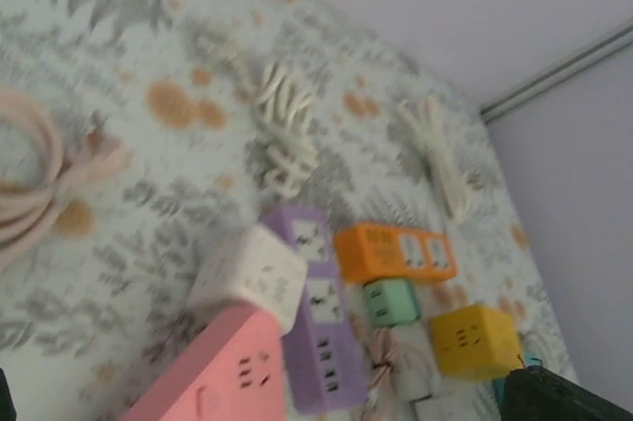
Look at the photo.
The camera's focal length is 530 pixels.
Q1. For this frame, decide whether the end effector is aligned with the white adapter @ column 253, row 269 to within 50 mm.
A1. No.

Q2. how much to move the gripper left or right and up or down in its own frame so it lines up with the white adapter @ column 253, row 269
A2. Right by 0.1 in, down by 4.2 in.

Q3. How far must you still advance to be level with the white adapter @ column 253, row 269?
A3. 8.5 in.

